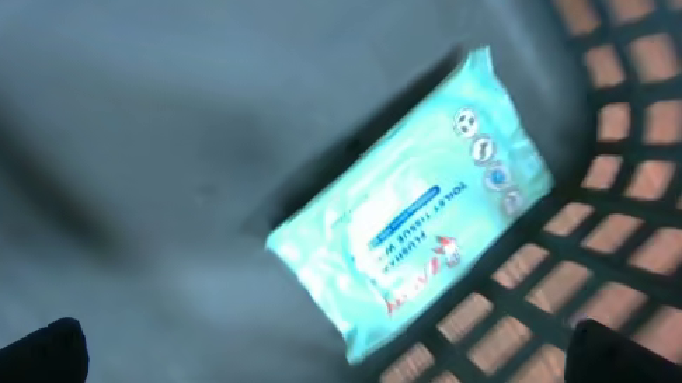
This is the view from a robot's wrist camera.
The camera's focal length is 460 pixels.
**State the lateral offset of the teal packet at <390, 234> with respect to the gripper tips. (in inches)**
Right by 1.3 inches

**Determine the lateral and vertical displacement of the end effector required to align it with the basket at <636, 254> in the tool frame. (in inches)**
Right by 5.1 inches, down by 1.3 inches

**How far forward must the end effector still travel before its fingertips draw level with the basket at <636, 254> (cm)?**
About 8.3 centimeters

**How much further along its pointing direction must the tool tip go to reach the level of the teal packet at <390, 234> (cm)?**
About 10.2 centimeters

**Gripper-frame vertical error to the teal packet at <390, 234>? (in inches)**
Down by 1.5 inches

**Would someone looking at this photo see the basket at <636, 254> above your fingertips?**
Yes

